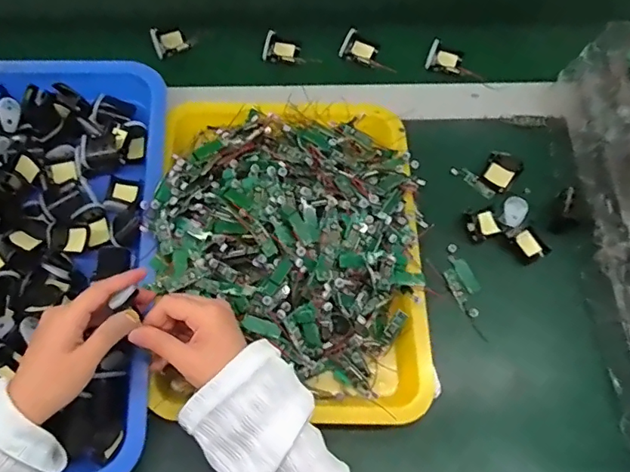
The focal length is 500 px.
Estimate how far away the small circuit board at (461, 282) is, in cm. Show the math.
Opposite edges: (447, 257), (478, 314)
Physical size ≈ 6.6 cm
Size in the image = √((478 − 447)² + (314 − 257)²) = 65 px
Depth = focal length × physical size / size in the image = 500 × 6.6 / 65 = 50.8 cm
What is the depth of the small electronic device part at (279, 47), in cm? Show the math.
Opposite edges: (263, 45), (301, 51)
Physical size ≈ 4.7 cm
Size in the image = √((301 − 263)² + (51 − 45)²) = 38 px
Depth = focal length × physical size / size in the image = 500 × 4.7 / 38 = 61.8 cm
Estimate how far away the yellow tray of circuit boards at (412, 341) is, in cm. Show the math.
Opposite edges: (313, 102), (315, 423)
Physical size ≈ 31.3 cm
Size in the image = √((315 − 313)² + (423 − 102)²) = 321 px
Depth = focal length × physical size / size in the image = 500 × 31.3 / 321 = 48.8 cm
